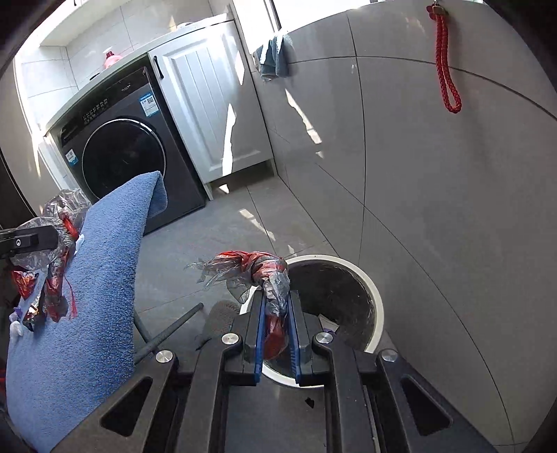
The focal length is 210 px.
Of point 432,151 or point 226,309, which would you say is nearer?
point 432,151

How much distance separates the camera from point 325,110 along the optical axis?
0.39 m

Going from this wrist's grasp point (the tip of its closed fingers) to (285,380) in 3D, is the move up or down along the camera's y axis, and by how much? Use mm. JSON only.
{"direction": "down", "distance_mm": 167}

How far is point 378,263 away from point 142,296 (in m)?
0.91

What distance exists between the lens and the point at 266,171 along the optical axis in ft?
4.08

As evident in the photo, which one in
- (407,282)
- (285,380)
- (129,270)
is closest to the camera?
(129,270)

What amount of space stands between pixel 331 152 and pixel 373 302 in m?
0.35

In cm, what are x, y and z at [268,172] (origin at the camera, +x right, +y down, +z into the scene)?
(-3.8, -41.8, 123.4)

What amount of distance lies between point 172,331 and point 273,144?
3.076 feet

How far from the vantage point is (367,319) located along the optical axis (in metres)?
0.34

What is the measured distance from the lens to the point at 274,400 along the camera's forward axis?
457 mm

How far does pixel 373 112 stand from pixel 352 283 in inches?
11.91

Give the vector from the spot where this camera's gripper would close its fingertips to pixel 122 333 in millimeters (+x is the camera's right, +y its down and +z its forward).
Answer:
(-169, 64, 47)

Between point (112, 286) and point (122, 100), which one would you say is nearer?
point (112, 286)

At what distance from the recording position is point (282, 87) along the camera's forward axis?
1.748 feet

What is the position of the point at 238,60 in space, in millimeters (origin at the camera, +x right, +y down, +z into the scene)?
(-161, -819, 694)

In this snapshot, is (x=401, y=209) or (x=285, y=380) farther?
(x=401, y=209)

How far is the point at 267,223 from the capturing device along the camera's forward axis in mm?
935

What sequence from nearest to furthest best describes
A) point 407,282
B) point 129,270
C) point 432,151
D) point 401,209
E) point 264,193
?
point 432,151 < point 129,270 < point 401,209 < point 407,282 < point 264,193

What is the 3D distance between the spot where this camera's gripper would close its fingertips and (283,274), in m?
0.02

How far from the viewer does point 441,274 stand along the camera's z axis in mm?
248

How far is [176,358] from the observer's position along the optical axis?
64 millimetres

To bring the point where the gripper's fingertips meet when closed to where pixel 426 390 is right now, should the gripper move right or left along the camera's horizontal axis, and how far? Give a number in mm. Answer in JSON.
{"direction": "right", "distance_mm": 49}

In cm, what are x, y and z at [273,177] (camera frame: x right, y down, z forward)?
(-0.6, -36.8, 118.3)

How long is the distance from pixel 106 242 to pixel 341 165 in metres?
0.49

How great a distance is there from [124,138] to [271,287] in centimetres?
104.3

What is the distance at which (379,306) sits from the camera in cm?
31.4
